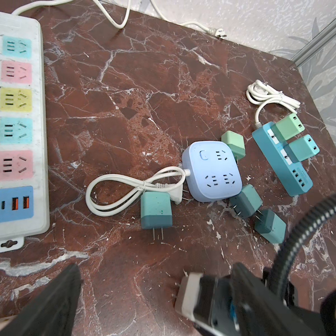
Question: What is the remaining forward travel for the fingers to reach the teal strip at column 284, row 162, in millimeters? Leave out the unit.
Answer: 302

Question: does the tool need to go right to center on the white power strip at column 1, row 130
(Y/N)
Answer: N

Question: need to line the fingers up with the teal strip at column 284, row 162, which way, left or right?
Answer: right

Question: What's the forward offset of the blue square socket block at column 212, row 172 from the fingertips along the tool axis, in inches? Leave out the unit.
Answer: 8.7

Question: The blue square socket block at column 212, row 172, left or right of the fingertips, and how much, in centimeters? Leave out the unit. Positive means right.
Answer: +10.0

